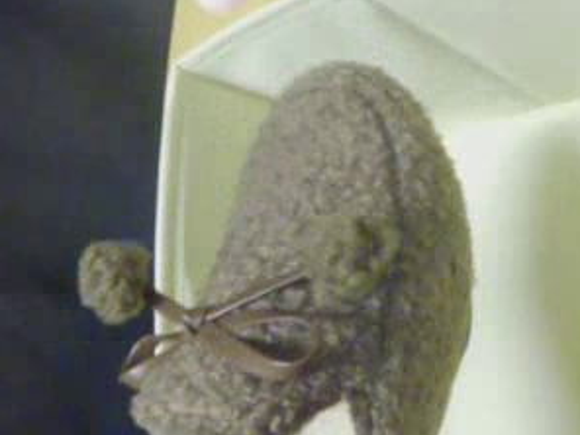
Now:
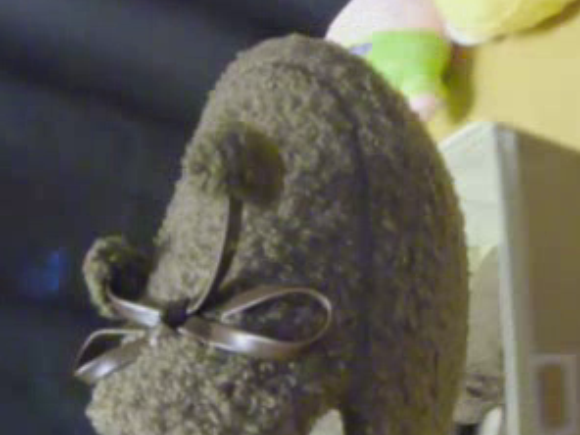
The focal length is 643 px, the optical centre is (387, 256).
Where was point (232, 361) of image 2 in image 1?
moved
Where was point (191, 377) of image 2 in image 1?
moved
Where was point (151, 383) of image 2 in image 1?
moved
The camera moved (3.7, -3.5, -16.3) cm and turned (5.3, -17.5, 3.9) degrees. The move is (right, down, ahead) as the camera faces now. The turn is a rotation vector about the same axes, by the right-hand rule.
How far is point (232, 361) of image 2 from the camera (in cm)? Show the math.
Same point in image 1: it moved, so can't triangulate
Depth ≈ 12.6 cm
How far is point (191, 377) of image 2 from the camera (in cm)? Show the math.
Same point in image 1: it moved, so can't triangulate
Depth ≈ 12.4 cm
